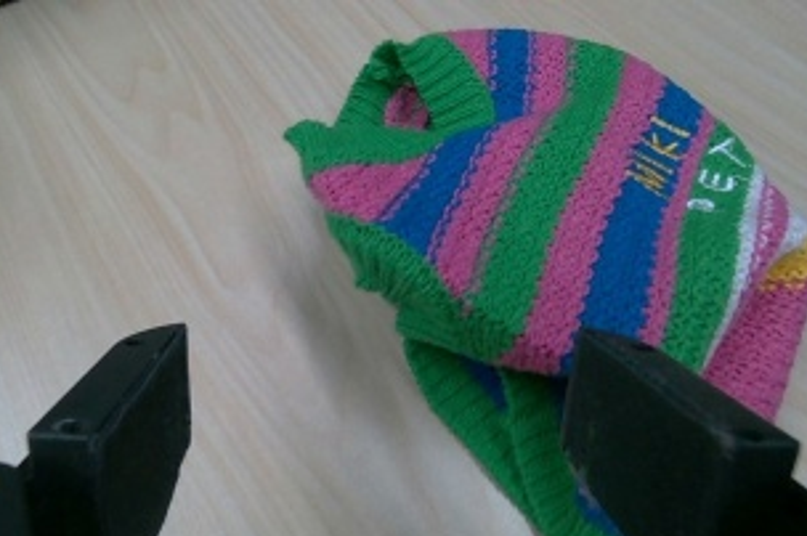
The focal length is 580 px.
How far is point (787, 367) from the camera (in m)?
0.16
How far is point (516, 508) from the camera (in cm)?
16.8
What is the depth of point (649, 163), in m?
0.17
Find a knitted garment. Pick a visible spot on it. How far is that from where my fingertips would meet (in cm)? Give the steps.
Where the fingertips would meet: at (366, 352), depth ≈ 11.2 cm
Knitted garment: at (550, 202), depth ≈ 15.8 cm
Ahead = object depth - fingertip depth = 15.8 - 11.2 = 4.6 cm
Right of the fingertips ≈ 5.4 cm
Down from the fingertips ≈ -3.8 cm
Total distance = √(ahead² + right² + down²) = √(4.6² + 5.4² + (-3.8)²) = 8.0 cm
